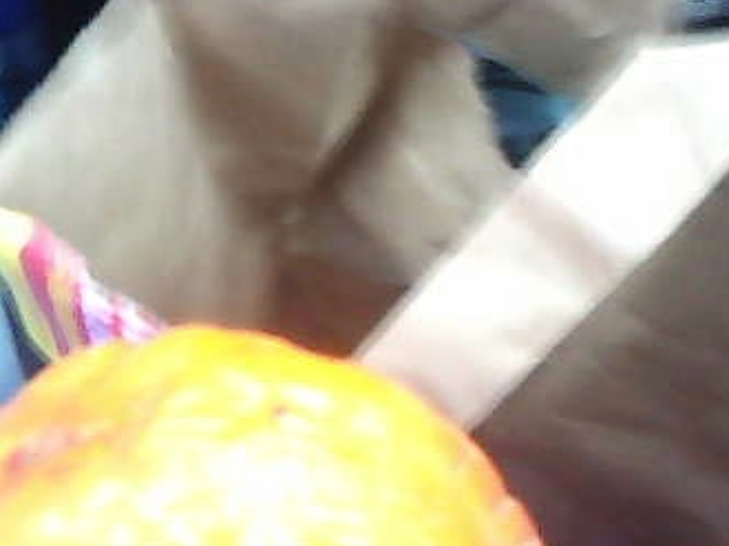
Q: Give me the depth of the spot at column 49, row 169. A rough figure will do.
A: 22 cm
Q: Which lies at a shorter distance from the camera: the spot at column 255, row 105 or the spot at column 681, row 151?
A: The spot at column 681, row 151
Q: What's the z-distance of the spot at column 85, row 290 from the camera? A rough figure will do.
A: 19 cm
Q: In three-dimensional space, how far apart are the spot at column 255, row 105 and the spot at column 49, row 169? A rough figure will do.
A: 7 cm
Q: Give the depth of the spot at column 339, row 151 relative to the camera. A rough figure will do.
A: 29 cm
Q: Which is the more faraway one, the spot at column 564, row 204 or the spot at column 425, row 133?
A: The spot at column 425, row 133
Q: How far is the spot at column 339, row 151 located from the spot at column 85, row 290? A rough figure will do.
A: 12 cm
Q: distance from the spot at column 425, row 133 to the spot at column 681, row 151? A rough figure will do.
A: 12 cm
